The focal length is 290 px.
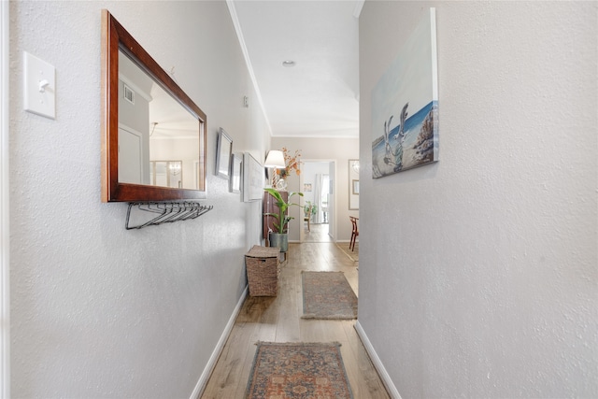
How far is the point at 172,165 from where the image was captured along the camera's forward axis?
1.16 meters

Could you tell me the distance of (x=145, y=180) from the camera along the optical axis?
946 millimetres

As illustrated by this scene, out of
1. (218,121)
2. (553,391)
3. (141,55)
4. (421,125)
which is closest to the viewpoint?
(553,391)

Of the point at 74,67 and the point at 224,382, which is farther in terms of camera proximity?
the point at 224,382

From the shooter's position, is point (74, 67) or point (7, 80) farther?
point (74, 67)

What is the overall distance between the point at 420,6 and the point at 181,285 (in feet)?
5.33

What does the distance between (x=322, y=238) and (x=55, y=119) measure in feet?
23.2

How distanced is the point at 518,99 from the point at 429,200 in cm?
51

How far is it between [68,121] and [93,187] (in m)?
0.17

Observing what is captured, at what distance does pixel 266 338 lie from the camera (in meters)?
2.17

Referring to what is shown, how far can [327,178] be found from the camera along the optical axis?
12.0 metres

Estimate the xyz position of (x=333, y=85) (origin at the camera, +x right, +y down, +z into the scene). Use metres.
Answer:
(0.46, -1.53, 3.83)

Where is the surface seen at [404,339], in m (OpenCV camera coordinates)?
(0.52, 0.69, 1.41)

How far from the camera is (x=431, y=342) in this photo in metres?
1.14

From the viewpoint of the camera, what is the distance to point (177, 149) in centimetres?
121

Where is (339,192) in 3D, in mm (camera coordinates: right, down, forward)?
(973, -157, 6828)

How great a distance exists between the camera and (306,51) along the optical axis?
2.96 meters

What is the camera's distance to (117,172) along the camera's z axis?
30.6 inches

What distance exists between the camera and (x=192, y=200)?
143cm

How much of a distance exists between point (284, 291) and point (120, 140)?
274 cm

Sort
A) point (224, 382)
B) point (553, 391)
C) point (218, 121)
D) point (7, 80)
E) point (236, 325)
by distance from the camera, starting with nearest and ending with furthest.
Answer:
point (7, 80) < point (553, 391) < point (224, 382) < point (218, 121) < point (236, 325)

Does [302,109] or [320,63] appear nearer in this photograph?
[320,63]

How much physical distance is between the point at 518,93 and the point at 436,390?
107cm
